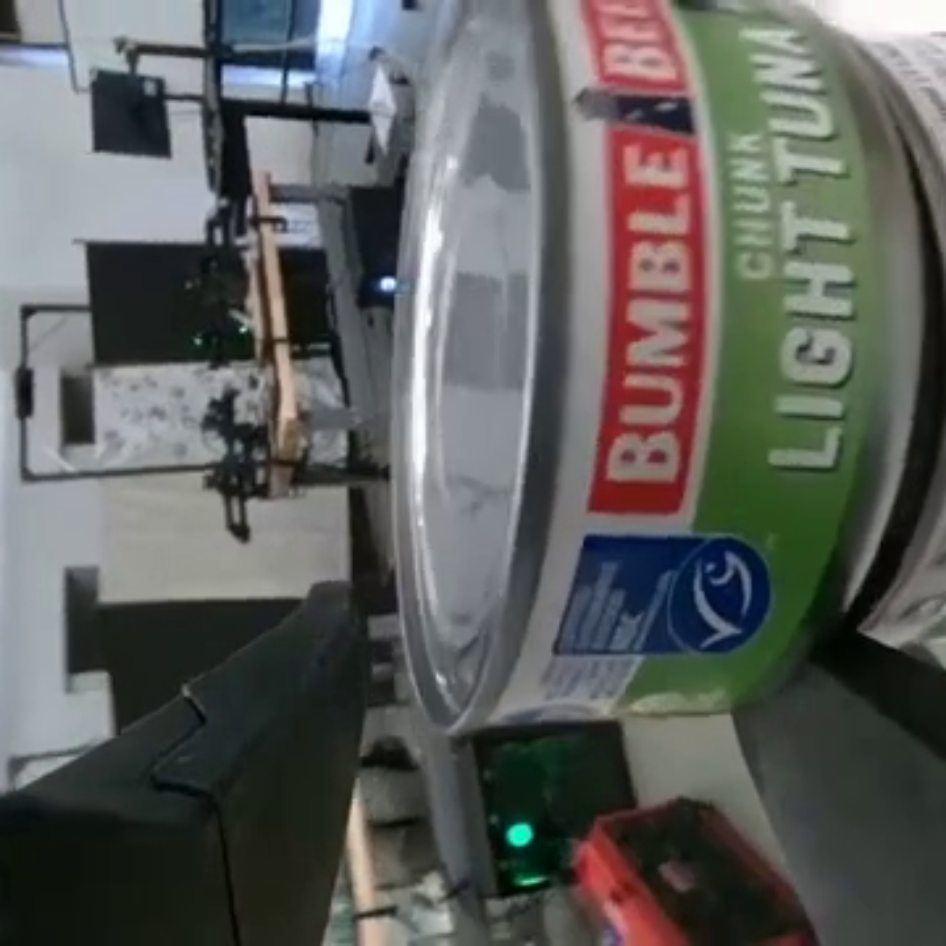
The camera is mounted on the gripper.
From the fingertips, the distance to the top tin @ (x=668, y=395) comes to 4cm.
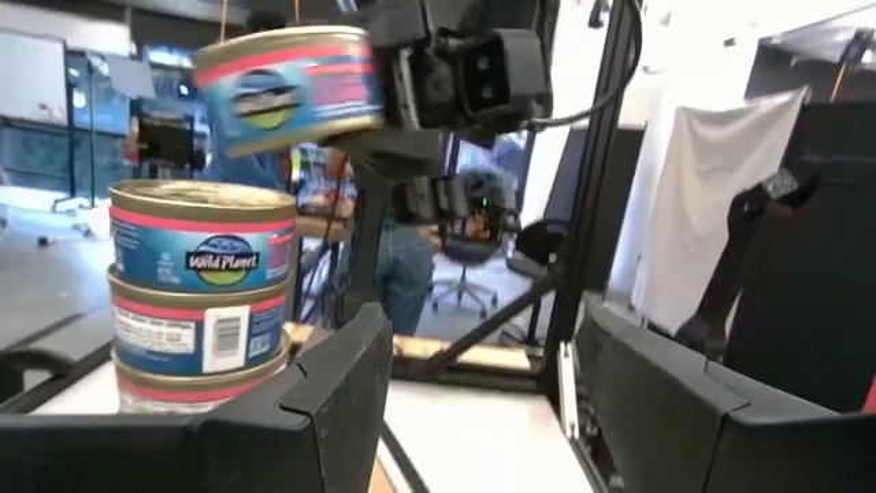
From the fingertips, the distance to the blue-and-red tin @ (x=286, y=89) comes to 19cm.
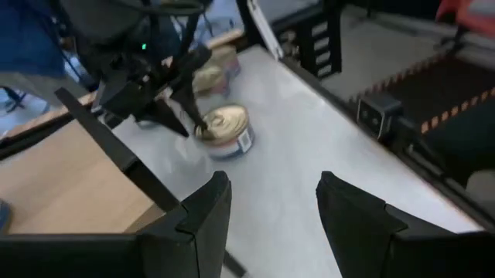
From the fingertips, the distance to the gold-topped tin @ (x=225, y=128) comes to 27cm.
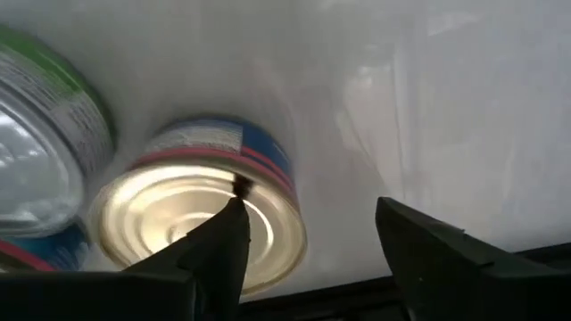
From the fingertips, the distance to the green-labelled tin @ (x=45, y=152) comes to 11cm.
